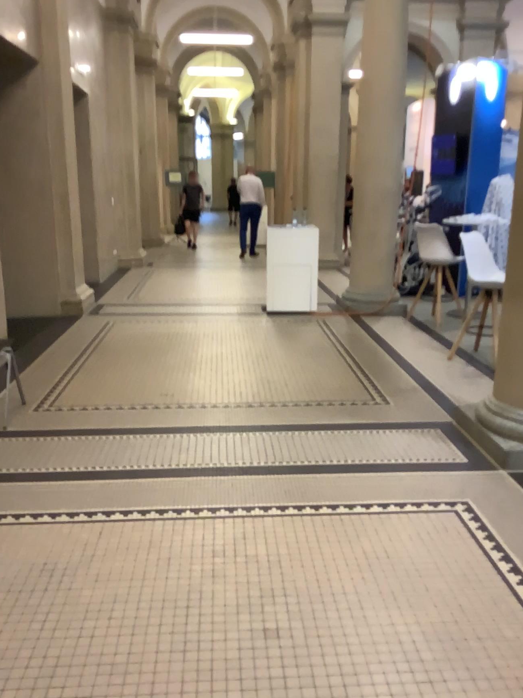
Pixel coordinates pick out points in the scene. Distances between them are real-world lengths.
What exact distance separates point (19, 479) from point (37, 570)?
84 centimetres

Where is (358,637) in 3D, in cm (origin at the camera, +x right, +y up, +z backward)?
(32, -94, -211)

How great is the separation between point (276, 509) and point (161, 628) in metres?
0.90

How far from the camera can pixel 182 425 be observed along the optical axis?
3.87m

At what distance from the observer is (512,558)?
252cm

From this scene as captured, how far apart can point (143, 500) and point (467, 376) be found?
2.74 m

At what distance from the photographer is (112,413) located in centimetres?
404

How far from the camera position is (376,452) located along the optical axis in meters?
3.52

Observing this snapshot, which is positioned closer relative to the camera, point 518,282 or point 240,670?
point 240,670

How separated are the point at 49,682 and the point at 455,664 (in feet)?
4.05

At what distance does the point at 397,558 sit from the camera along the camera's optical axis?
2.55 metres

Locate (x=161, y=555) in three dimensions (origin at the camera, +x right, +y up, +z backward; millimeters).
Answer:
(-398, -820, -2555)

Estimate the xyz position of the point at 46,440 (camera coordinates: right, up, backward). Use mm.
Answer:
(-1225, -519, -3644)

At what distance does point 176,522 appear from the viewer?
2.81 metres

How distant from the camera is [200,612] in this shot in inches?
87.3

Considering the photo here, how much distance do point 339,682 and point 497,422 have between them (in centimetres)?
198

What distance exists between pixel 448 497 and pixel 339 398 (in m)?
1.43

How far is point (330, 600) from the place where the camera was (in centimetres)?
229

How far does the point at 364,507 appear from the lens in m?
2.95
